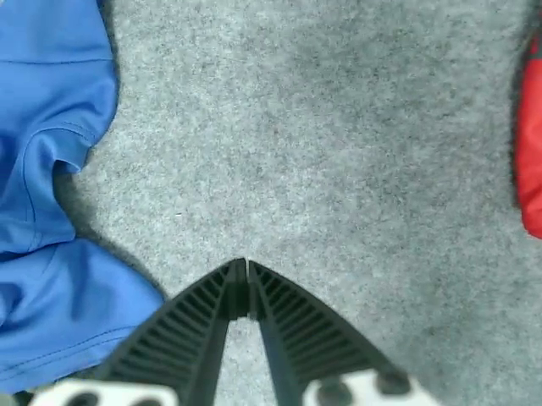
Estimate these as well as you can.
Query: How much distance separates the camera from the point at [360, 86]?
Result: 23.4 cm
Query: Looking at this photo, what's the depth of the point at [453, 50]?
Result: 22.8 cm
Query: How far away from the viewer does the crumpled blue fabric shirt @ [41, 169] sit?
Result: 22.8 cm
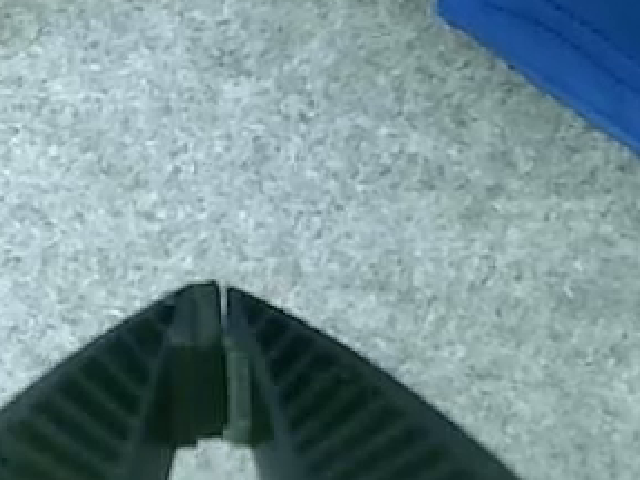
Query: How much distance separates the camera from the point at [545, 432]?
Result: 23.7 cm
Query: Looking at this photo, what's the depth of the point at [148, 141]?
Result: 22.3 cm
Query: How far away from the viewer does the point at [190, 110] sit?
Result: 22.0 cm
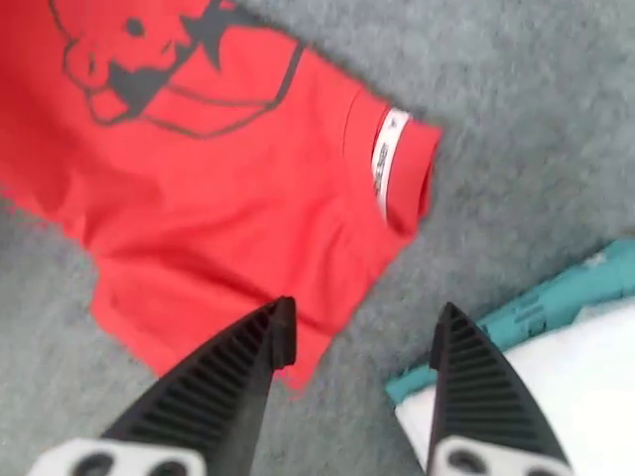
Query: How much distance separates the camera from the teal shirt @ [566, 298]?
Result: 24.9 cm
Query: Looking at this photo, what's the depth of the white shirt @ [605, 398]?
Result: 24.4 cm
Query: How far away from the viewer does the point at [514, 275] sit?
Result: 27.2 cm
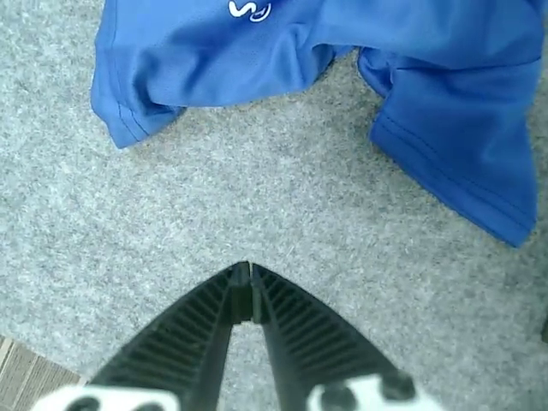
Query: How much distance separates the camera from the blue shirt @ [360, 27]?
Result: 15.6 cm
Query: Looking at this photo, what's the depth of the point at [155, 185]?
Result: 22.5 cm
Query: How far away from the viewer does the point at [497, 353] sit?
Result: 22.8 cm
